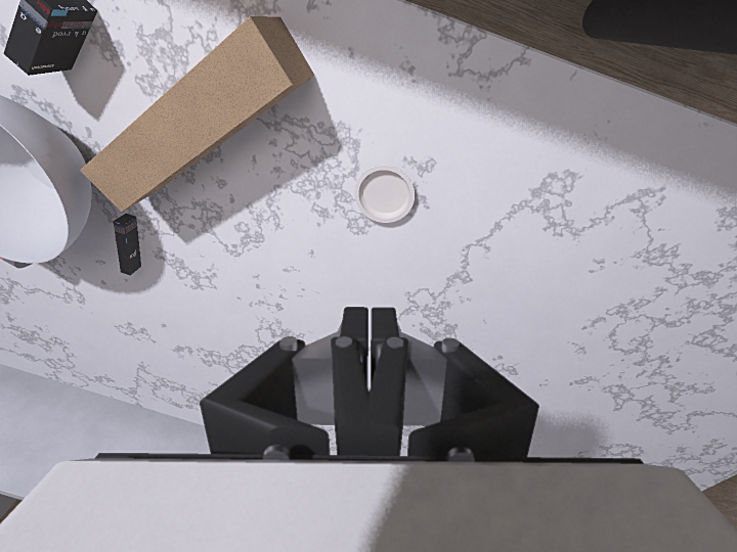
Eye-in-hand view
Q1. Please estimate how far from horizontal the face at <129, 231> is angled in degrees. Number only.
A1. 88

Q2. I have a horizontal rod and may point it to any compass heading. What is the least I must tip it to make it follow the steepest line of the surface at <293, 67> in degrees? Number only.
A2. 90

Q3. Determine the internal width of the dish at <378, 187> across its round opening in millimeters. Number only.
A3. 59

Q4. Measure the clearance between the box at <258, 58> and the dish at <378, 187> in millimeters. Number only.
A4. 104

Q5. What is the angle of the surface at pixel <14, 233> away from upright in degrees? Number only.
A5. 22

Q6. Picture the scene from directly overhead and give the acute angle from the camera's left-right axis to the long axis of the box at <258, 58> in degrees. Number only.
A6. 31

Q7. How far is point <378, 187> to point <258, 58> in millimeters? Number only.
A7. 173

